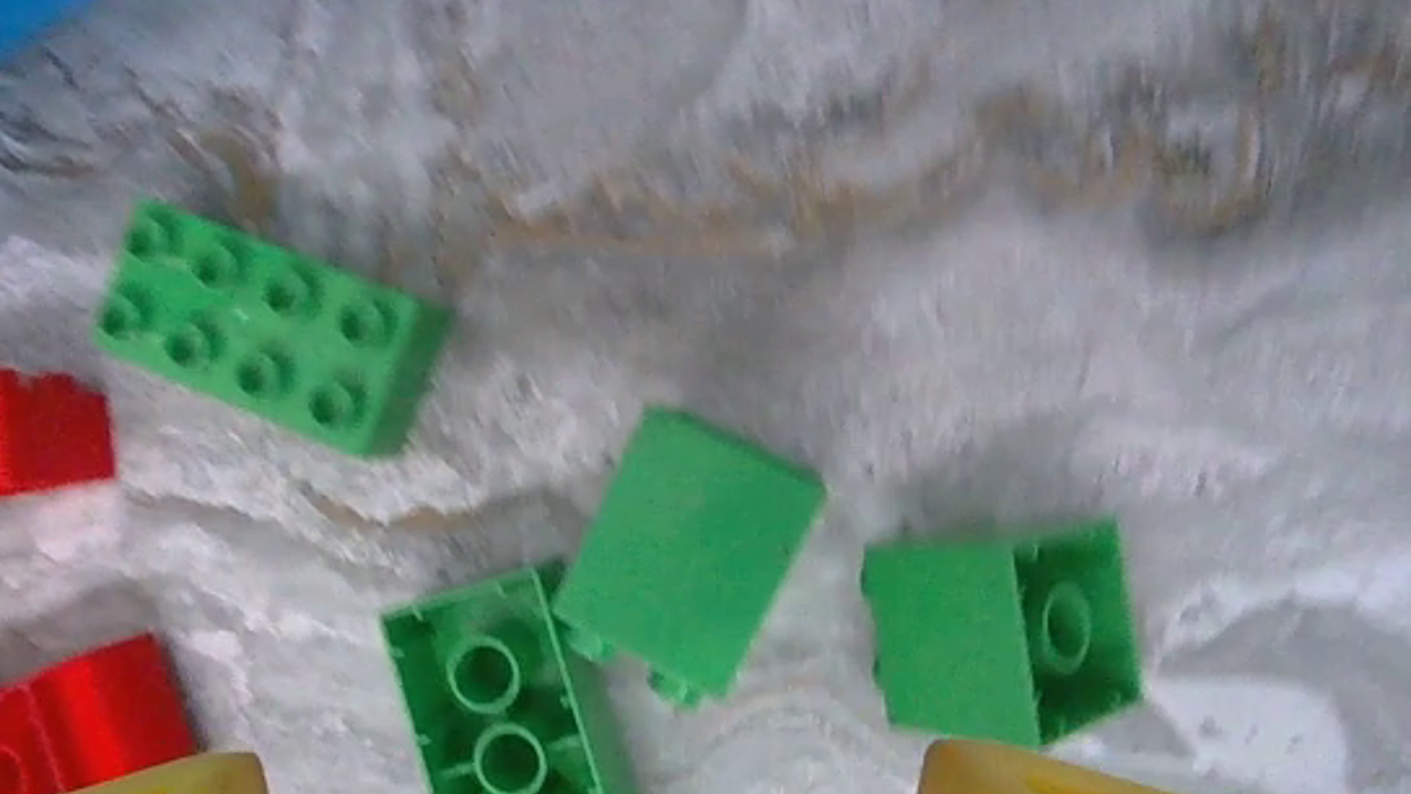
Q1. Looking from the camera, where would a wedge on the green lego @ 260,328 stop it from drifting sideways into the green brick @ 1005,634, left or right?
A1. Right

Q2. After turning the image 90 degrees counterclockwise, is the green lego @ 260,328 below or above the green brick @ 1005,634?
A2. Below

